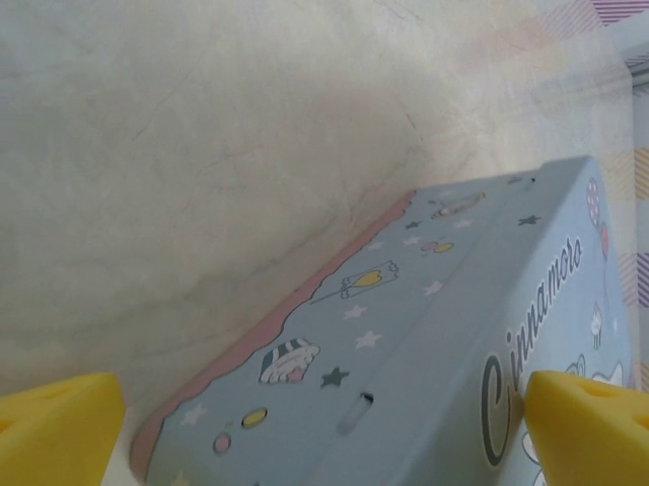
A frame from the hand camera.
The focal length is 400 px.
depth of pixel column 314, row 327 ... 11.2 cm
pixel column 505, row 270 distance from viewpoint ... 10.1 cm
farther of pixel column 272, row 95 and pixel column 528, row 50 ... pixel column 528, row 50
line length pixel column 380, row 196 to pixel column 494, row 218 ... 5.9 cm
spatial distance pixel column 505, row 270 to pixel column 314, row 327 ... 5.3 cm
